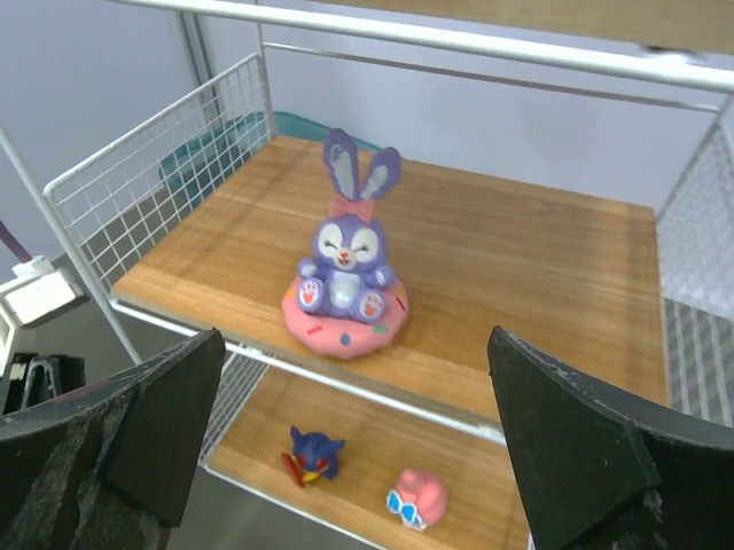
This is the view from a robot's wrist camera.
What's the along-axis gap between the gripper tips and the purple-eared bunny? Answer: approx. 6.1 cm
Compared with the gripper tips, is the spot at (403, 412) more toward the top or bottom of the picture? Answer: bottom
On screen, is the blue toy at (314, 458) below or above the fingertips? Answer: below
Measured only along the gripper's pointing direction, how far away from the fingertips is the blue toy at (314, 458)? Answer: approx. 4.3 cm
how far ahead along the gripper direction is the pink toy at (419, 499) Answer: approx. 1.0 cm
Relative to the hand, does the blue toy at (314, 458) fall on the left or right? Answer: left
